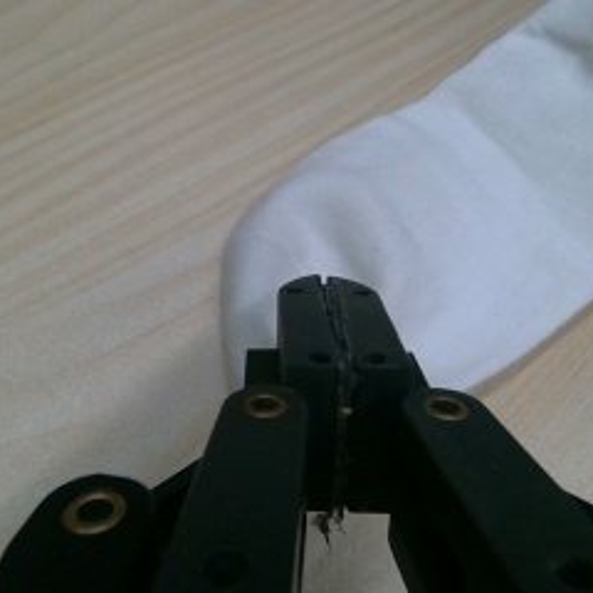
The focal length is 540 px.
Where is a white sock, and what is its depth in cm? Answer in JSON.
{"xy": [485, 203], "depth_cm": 15.0}
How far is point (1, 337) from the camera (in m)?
0.120
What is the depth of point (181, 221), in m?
0.141
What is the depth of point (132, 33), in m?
0.173
